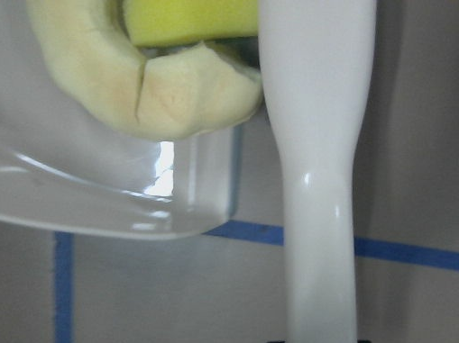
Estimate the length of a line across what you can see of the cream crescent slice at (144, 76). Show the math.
Actual size ≈ 8.9 cm
Endpoints: (33, 28), (243, 120)
Size in pixels = √((243 − 33)² + (120 − 28)²) = 229 px
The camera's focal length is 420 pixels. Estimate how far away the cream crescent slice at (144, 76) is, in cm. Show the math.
Depth = focal length × actual size / size in pixels = 420 × 8.9 / 229 = 16.3 cm
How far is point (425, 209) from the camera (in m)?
0.206
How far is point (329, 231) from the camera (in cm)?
13.3
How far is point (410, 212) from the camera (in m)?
0.207
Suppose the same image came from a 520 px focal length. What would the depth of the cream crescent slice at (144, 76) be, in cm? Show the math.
Depth = focal length × actual size / size in pixels = 520 × 8.9 / 229 = 20.2 cm
